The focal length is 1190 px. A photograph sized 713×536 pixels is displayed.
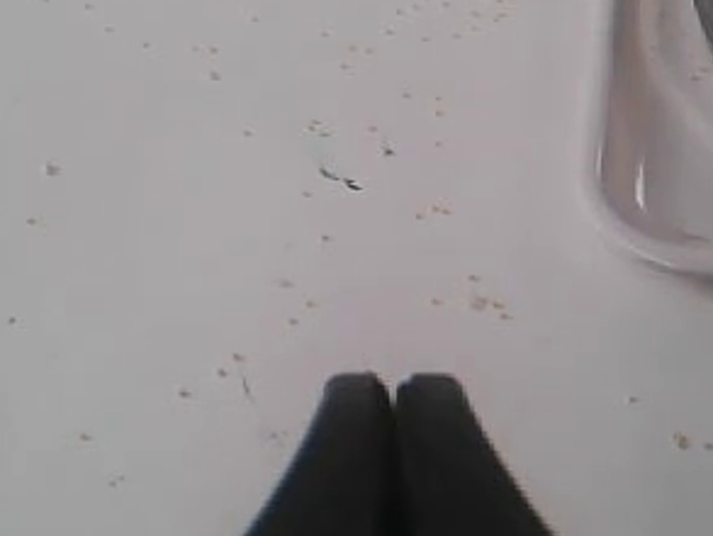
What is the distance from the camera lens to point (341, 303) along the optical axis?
0.994 feet

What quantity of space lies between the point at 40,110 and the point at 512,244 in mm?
152

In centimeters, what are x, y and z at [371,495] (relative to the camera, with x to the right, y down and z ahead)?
(0.1, 1.7, 9.3)

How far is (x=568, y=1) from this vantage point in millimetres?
372

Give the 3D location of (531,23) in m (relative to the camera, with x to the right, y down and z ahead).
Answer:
(0.055, -0.076, 0.367)

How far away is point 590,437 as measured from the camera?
27.2cm

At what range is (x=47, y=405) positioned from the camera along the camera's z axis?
0.292m

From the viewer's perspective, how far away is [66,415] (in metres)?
0.290

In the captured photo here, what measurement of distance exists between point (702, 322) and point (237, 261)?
0.387 ft

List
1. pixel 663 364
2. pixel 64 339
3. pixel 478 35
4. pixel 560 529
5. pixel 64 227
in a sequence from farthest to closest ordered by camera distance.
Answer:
1. pixel 478 35
2. pixel 64 227
3. pixel 64 339
4. pixel 663 364
5. pixel 560 529

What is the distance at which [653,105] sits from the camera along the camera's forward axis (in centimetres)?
33.3

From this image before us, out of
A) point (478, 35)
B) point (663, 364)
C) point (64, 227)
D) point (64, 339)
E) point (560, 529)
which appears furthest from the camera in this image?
point (478, 35)

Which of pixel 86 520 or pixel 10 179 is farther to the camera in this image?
pixel 10 179

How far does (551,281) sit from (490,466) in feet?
0.682

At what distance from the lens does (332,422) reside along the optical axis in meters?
0.107

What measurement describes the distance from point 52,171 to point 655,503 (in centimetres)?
18.9

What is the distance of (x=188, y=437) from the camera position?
0.282m

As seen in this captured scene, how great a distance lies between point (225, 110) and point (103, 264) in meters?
0.063

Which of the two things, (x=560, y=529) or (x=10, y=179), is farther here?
(x=10, y=179)

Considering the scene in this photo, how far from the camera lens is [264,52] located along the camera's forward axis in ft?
1.217

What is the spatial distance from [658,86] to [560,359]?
98 mm

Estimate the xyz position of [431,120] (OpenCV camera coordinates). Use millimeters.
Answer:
(22, -42, 343)

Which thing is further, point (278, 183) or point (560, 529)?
point (278, 183)
